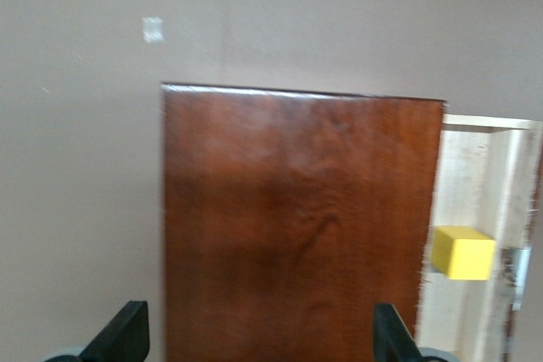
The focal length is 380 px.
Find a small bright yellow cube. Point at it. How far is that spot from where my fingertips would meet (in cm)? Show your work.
Where the fingertips would meet: at (262, 315), depth ~ 16.4 cm
Small bright yellow cube: at (463, 251), depth ~ 42.3 cm
Ahead = object depth - fingertip depth = 42.3 - 16.4 = 25.9 cm
Right of the fingertips ~ 20.8 cm
Down from the fingertips ~ 2.7 cm
Distance = sqrt(ahead**2 + right**2 + down**2) = sqrt(25.9**2 + 20.8**2 + 2.7**2) = 33.3 cm
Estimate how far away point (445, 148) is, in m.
0.452
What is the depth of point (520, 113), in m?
0.580
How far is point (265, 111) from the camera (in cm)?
33.7
